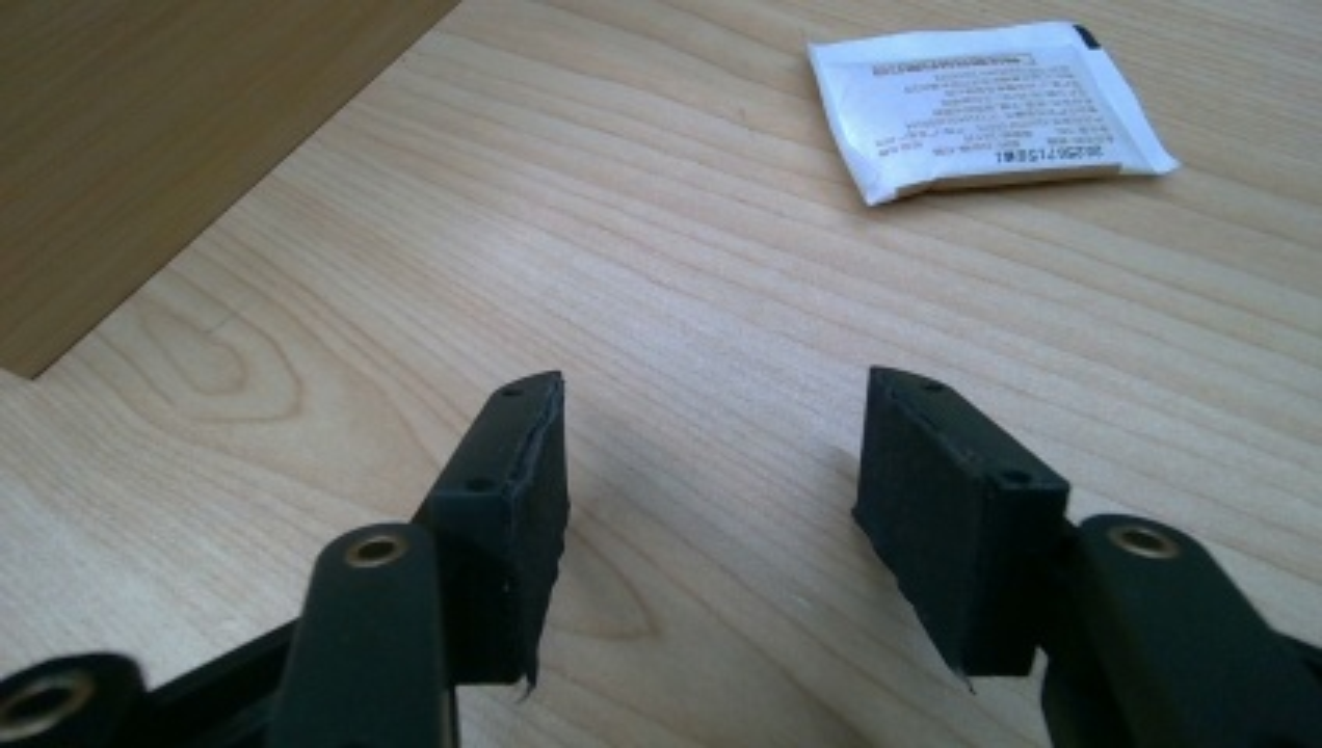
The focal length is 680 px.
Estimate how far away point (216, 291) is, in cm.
13.8
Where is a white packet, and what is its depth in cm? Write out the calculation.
Location: (983, 107)
Edges: (832, 124), (1129, 92)
Span in pixels = sqrt((1129 - 832)**2 + (124 - 92)**2) = 299 px
Physical span ~ 6.3 cm
Distance = focal length * physical span / span in pixels = 680 * 6.3 / 299 = 14.3 cm
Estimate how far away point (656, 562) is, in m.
0.107
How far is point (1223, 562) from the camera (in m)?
0.100
